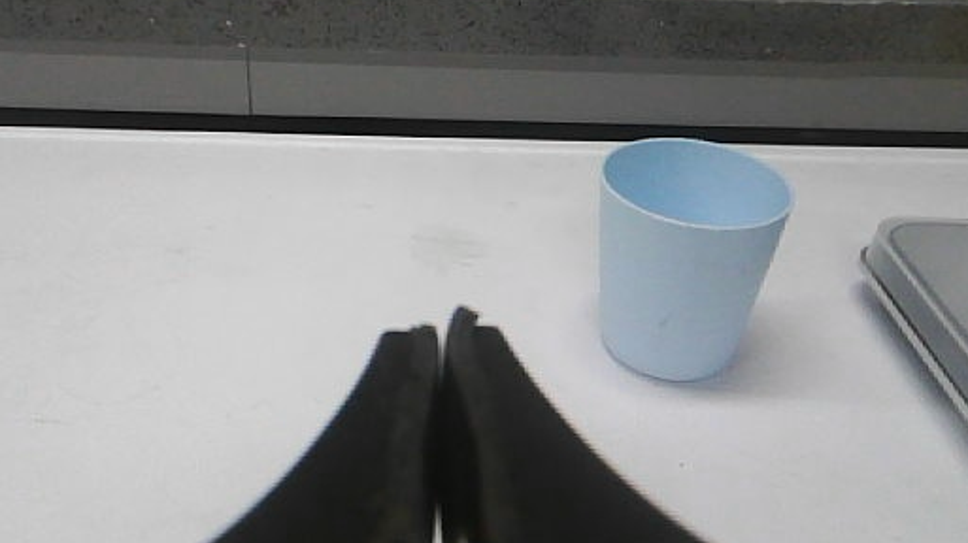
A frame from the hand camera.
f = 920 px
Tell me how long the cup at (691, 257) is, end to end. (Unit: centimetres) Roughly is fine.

I make the cup at (691, 257) about 10 cm.

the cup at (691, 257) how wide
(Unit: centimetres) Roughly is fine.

The cup at (691, 257): about 7 cm.

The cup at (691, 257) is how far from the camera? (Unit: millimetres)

Its depth is about 348 mm.

